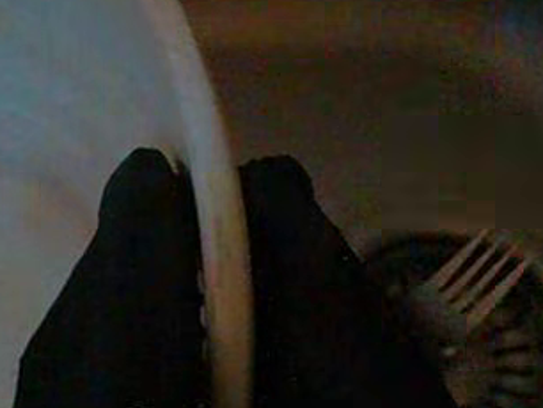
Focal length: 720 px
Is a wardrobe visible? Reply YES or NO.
NO
Tell me how far into the scene the fork sits, measured from the camera. Use centimeters. A rough figure will do. Don't use digits.
twenty-nine centimetres
